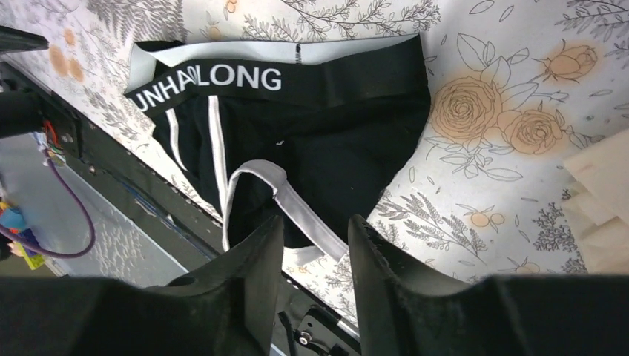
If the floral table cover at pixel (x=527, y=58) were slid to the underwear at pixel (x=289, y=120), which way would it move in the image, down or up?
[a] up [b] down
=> [b] down
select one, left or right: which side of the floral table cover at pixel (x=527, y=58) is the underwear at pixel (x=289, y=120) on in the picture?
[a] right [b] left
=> [b] left
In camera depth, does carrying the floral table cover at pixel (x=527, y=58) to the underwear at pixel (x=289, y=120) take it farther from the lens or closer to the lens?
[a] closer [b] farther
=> [b] farther
